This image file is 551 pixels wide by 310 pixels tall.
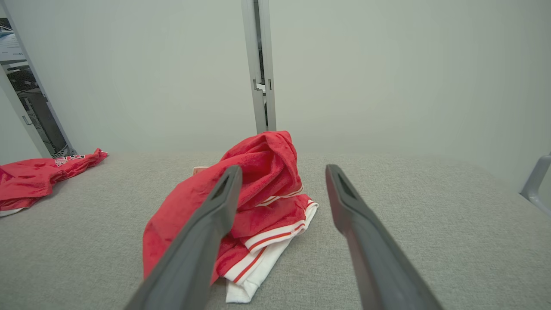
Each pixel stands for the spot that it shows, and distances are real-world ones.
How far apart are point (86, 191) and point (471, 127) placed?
3.485ft

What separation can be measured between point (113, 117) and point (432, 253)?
3.743ft

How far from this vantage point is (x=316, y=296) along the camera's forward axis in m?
0.212

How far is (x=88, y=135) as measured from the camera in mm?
974

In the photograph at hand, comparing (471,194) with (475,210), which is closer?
(475,210)

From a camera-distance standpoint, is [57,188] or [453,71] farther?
[453,71]

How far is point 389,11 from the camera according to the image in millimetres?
581

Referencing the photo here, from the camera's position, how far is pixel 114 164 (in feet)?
1.658

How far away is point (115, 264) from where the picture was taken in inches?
10.08

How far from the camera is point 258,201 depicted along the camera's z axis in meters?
0.230

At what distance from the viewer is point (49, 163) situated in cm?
49.9

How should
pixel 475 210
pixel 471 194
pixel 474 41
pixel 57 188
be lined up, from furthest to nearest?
pixel 474 41 → pixel 57 188 → pixel 471 194 → pixel 475 210

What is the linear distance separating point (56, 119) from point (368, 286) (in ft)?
4.658

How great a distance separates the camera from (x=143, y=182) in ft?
1.355

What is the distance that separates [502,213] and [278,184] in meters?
0.343

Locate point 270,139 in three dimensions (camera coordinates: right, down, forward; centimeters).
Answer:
(-0.5, -1.4, 21.2)

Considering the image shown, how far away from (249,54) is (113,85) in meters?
0.582

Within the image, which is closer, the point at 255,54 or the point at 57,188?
the point at 57,188

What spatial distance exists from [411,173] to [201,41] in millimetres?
720

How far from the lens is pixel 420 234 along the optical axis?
0.888ft

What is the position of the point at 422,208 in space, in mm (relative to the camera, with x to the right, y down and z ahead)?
(218, 81, 312)

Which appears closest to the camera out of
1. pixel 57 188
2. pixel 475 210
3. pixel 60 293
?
pixel 60 293

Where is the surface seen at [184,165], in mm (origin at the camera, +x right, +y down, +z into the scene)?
(-203, 28, 470)
